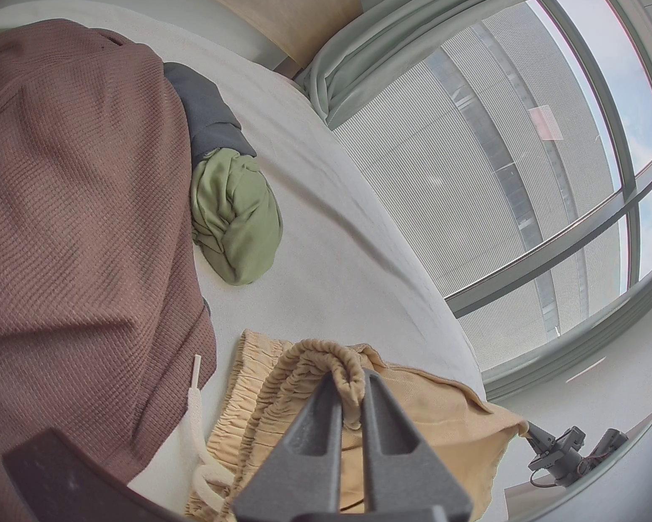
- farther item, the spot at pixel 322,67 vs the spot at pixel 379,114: spot at pixel 379,114
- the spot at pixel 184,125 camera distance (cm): 14
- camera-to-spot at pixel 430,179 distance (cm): 104
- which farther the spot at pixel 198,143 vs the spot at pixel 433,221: spot at pixel 433,221
